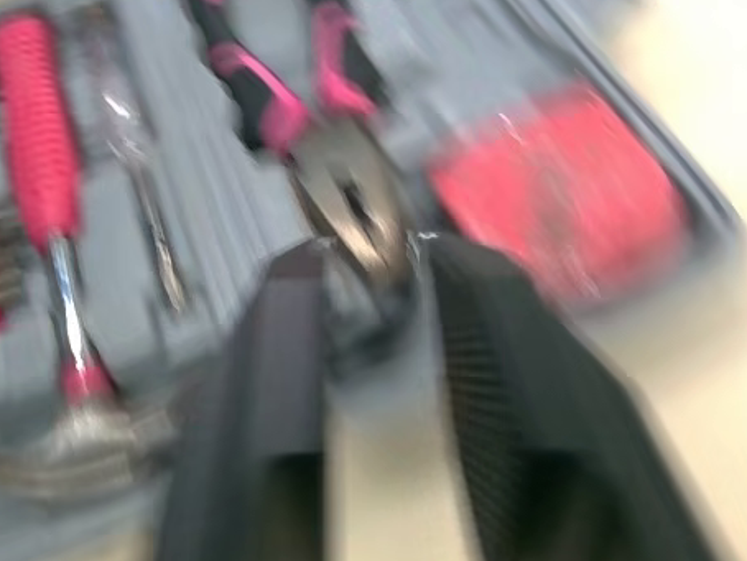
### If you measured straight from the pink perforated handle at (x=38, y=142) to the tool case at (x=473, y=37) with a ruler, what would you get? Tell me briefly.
Roughly 15.1 cm.

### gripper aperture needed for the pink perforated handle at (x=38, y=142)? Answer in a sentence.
I'd put it at 2.3 cm.

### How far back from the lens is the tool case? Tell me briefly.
About 22.3 cm from the camera.

